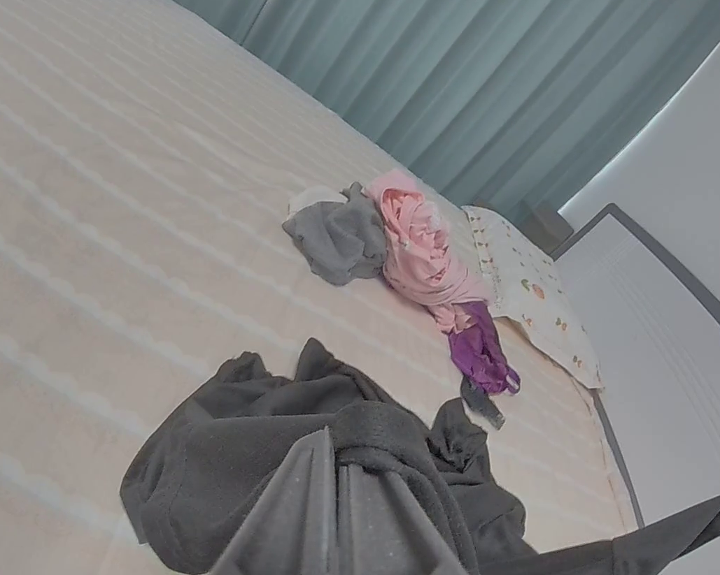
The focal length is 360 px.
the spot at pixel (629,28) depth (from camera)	114 centimetres
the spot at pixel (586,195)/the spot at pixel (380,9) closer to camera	The spot at pixel (380,9)
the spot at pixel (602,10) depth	112 centimetres
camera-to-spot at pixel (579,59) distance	127 centimetres
